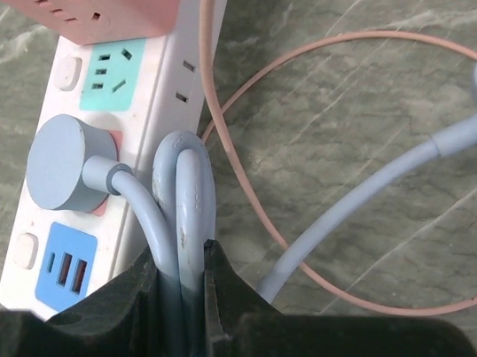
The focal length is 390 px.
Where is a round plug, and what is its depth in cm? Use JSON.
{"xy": [70, 141], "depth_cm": 13.8}
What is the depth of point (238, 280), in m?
0.10
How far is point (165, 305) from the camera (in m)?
0.11
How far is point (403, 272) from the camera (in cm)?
18.2
